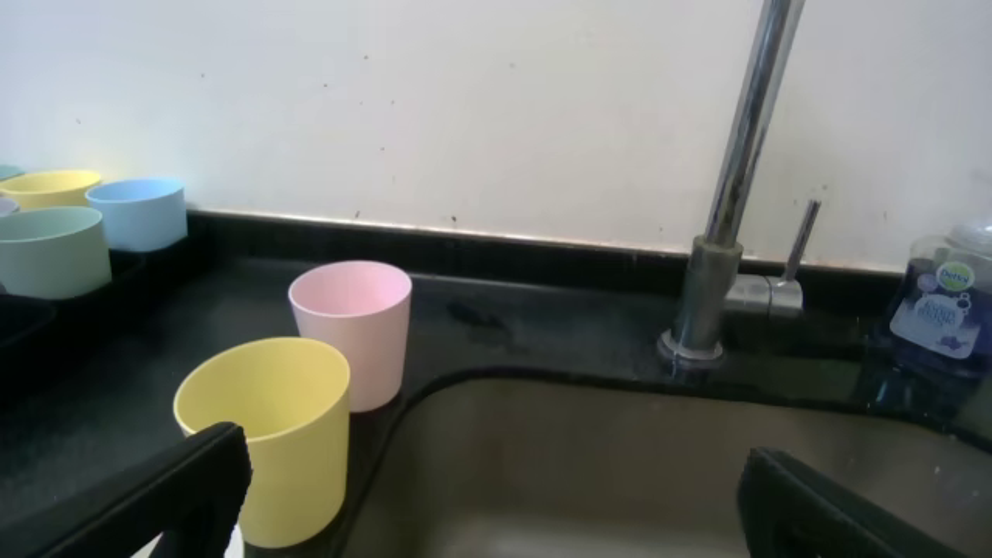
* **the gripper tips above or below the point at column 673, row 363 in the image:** below
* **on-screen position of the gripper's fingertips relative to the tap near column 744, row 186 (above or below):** below
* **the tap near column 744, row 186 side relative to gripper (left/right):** right
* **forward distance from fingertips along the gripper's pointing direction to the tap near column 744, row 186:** 28.3 centimetres
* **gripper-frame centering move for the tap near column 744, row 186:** 17.2 centimetres right, then 3.3 centimetres down
